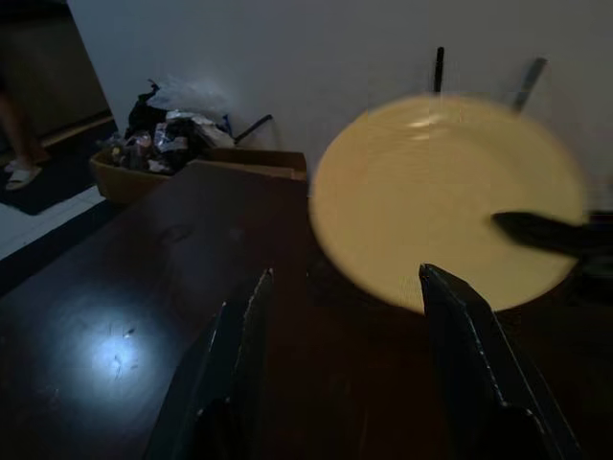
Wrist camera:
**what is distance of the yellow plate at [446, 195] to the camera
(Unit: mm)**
308 millimetres

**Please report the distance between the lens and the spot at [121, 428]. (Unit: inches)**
11.9 inches

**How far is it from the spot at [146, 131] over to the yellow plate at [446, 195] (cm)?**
131.7 centimetres

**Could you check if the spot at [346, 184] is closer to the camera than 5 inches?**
No

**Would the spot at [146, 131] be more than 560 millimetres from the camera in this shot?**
Yes

